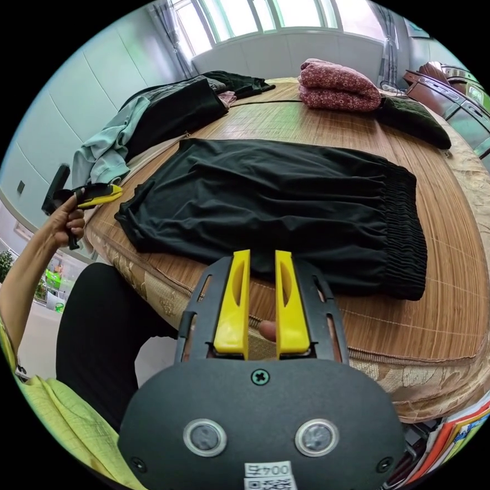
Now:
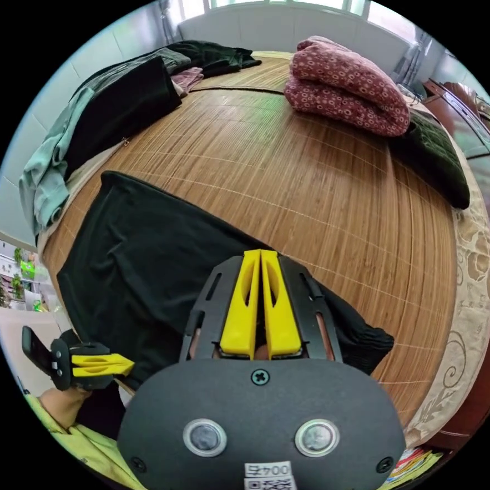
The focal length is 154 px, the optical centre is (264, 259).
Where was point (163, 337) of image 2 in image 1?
[237, 196]
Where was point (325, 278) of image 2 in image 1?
hidden
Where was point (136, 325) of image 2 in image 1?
[209, 199]
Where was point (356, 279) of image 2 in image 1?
hidden
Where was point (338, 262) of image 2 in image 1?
hidden
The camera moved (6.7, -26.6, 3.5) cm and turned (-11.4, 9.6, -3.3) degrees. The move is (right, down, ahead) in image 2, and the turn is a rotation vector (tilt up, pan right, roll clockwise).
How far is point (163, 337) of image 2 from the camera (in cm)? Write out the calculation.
Same point in image 1: (237, 196)
Lens distortion: too large to triangulate
Depth ≈ 17.5 cm
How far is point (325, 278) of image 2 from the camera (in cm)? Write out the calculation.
Same point in image 1: hidden, so can't triangulate
Depth ≈ 20.4 cm
